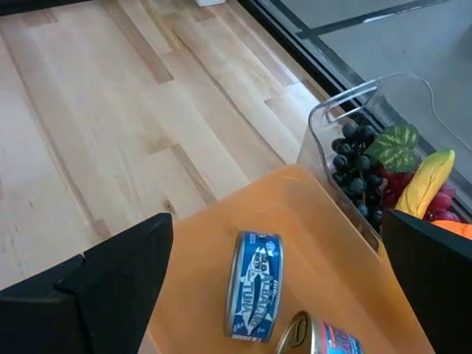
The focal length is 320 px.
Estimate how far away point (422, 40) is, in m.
2.237
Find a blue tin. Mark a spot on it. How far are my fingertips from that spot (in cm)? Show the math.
Where the fingertips would meet: at (286, 228), depth ≈ 10.9 cm
Blue tin: at (256, 285), depth ≈ 22.3 cm
Forward = object depth - fingertip depth = 22.3 - 10.9 = 11.4 cm
Right of the fingertips ≈ -1.0 cm
Down from the fingertips ≈ 6.0 cm
Total distance = √(forward² + right² + down²) = √(11.4² + (-1.0)² + 6.0²) = 12.9 cm
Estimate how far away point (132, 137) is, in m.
0.368
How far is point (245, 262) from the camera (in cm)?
23.0
